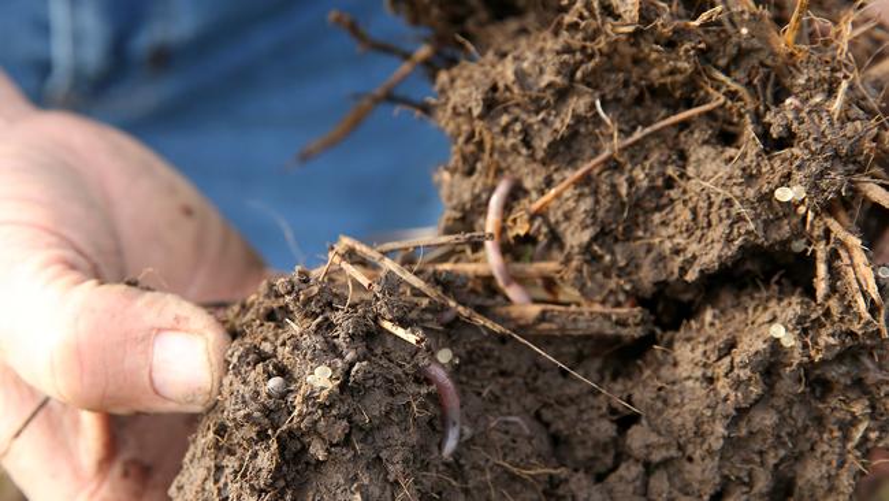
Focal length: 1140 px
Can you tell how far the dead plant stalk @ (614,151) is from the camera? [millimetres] around 240 mm
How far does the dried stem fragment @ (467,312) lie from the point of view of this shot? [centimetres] around 23.0 cm
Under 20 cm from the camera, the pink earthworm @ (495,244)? nope
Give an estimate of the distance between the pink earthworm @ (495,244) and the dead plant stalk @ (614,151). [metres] around 0.032 m
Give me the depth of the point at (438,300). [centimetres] around 23.0 cm
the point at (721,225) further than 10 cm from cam yep
